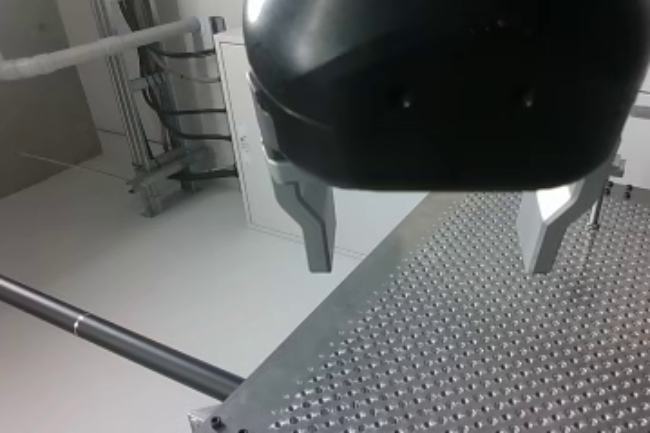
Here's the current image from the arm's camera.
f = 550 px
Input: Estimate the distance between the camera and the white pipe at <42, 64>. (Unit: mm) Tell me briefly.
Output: 1695 millimeters or so.
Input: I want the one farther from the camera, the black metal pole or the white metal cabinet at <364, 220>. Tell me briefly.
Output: The more distant is the white metal cabinet.
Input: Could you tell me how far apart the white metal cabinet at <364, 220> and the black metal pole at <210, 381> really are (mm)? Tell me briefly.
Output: ~1215 millimeters
